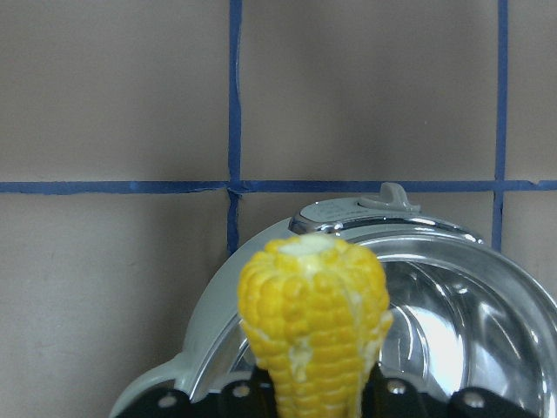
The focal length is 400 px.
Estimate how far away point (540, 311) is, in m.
0.238
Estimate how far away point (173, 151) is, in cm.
32.0
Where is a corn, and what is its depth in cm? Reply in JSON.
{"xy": [314, 313], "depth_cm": 11.0}
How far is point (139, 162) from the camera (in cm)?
31.6
